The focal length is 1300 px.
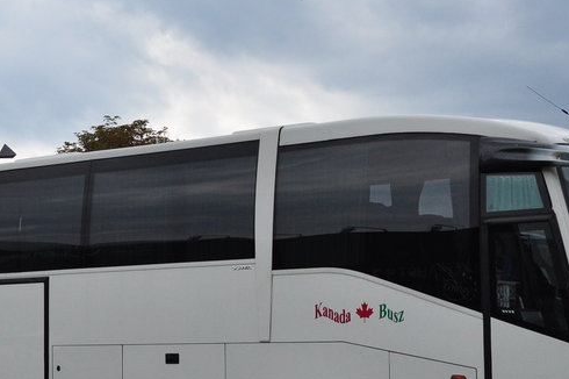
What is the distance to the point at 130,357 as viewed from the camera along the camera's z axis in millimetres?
12652

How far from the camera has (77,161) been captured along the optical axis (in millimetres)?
13344

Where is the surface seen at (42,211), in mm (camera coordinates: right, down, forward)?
(-2543, 226, 13513)

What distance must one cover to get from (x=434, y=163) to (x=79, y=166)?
4026 mm

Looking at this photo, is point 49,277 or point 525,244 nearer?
point 525,244

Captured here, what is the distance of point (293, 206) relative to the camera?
11740 mm

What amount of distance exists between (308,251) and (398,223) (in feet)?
3.08

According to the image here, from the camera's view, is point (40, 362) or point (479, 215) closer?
point (479, 215)

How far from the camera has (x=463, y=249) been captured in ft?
35.2

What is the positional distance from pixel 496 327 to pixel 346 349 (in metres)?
1.40

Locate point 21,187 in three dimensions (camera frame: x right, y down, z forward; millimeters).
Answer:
(-2813, -18, 13753)

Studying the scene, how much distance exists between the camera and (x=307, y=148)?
11.8 meters

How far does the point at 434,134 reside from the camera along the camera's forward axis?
1114 cm

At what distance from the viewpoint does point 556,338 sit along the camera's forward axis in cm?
1027

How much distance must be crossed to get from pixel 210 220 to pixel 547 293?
11.1 ft

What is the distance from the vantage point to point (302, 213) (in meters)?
11.7

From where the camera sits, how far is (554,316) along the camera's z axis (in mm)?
10306

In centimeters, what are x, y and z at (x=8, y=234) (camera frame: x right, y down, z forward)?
(-295, 48, 1376)

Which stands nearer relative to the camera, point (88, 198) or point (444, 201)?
point (444, 201)

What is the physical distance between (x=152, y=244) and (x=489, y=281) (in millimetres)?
3560

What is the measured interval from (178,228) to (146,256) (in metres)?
0.47
